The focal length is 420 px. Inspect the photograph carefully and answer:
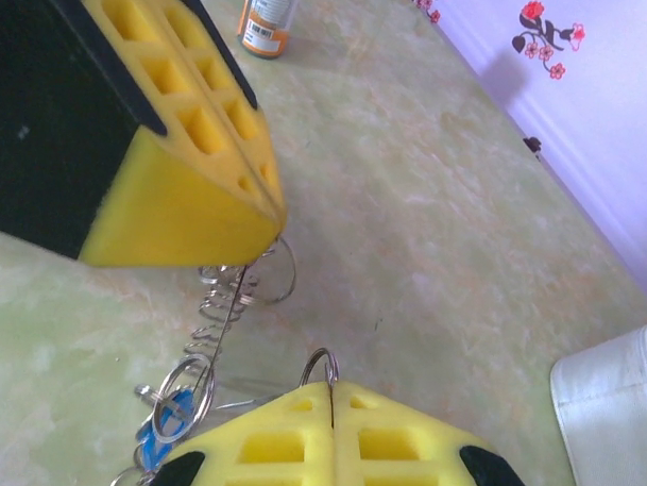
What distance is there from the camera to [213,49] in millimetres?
102

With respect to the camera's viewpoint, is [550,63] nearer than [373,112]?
No

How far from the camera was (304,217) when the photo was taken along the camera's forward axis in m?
0.365

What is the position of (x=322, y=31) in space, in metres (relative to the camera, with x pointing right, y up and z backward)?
(-0.001, 0.277, -0.537)

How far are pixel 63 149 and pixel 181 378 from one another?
0.218 meters

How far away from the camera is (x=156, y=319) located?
0.901 ft

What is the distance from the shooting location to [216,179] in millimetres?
81

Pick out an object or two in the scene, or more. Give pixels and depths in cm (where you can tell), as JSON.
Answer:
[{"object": "keyring", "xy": [259, 282]}, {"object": "small silver ring", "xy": [321, 364]}, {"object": "blue key", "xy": [156, 437], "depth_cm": 24.0}]

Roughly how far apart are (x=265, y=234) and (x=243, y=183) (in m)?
0.013

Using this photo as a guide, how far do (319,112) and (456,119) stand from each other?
0.206 meters

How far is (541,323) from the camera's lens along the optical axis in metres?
0.405

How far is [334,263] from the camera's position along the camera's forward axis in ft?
1.155

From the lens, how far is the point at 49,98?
0.229 feet

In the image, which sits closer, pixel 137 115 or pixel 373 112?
pixel 137 115

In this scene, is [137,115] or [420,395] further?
[420,395]

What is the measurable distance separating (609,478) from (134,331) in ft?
1.156

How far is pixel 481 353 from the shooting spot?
1.179ft

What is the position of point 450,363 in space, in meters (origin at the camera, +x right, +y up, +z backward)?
(0.106, -0.100, -0.343)
